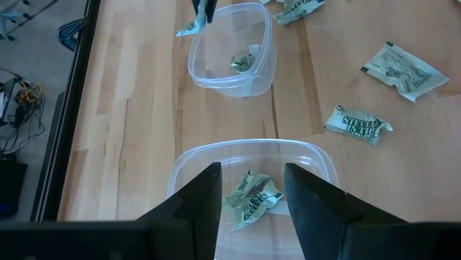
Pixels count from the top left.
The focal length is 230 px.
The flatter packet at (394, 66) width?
about 2.9 cm
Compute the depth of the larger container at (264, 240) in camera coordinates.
about 21.0 cm
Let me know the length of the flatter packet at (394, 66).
about 5.3 cm
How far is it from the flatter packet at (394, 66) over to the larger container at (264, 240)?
about 19.0 cm
